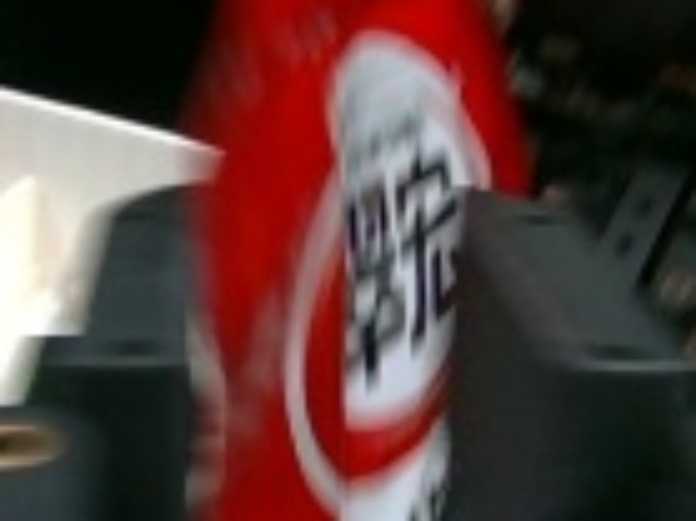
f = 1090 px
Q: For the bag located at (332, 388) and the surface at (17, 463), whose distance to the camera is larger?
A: That would be the bag located at (332, 388).
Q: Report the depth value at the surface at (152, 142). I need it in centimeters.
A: 40.2 cm, roughly.
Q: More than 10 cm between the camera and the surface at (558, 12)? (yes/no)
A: yes
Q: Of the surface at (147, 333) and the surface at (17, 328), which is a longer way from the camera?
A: The surface at (17, 328) is the farther one.
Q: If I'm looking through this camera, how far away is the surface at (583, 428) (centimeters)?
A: Looks like 7.9 cm.
